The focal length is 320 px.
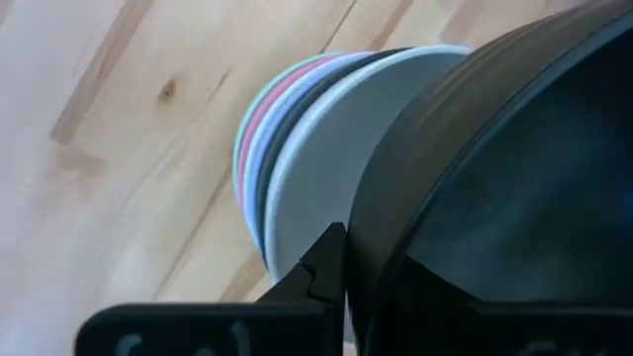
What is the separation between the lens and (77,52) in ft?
0.69

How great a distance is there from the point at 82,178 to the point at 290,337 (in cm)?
26.3

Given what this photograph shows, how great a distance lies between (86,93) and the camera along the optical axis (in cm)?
21.8

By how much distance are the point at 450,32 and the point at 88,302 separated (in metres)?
0.41

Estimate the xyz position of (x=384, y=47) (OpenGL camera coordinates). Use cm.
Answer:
(5.9, 12.2, -29.2)

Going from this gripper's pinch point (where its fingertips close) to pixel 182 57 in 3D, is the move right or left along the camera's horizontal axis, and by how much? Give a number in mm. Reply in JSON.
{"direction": "left", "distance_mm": 111}

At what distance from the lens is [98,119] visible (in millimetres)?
225

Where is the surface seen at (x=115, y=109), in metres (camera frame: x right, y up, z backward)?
(-0.146, 0.051, -0.228)

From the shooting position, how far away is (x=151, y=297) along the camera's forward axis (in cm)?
28.4

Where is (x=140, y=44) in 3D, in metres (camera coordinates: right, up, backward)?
(-0.124, 0.095, -0.221)

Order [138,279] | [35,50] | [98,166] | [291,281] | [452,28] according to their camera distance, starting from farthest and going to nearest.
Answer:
[452,28] → [138,279] → [98,166] → [35,50] → [291,281]

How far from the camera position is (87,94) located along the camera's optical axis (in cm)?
21.8

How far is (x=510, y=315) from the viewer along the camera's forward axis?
34mm

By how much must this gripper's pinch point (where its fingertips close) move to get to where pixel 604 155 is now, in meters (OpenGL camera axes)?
(0.100, 0.029, -0.012)

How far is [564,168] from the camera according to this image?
125 millimetres

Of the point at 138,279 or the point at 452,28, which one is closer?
the point at 138,279

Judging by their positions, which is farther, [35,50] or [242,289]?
[242,289]

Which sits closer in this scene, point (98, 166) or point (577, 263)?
point (577, 263)

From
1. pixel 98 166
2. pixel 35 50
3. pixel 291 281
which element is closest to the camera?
pixel 291 281

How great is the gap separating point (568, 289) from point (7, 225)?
1.118ft

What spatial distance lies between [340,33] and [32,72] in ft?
0.73

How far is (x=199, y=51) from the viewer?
0.777 ft

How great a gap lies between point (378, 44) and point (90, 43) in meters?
0.22

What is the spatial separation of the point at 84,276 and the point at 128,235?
4.7 centimetres

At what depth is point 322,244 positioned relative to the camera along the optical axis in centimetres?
8.5

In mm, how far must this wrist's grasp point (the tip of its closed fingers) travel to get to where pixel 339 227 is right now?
10

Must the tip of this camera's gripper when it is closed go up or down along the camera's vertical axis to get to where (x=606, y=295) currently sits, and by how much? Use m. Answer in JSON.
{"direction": "down", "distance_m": 0.029}
